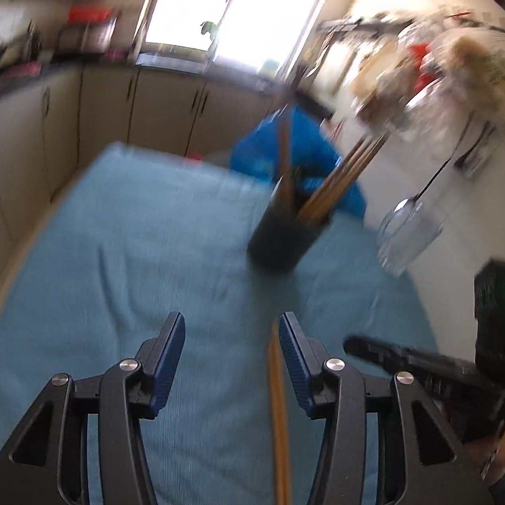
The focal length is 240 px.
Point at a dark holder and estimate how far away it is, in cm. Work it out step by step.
Position in the image: (282, 239)
Edges: (260, 219), (308, 249)
Size in pixels = √((308 - 260)² + (249 - 219)²) = 57 px
Actual size ≈ 6.8 cm
Distance from the camera = focal length · actual size / size in pixels = 240 · 6.8 / 57 = 28.6 cm
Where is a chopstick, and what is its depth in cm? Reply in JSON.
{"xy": [275, 361], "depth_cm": 23.6}
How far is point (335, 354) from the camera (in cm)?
27.0
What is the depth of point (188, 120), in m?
1.167
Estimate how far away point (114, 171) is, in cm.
35.1
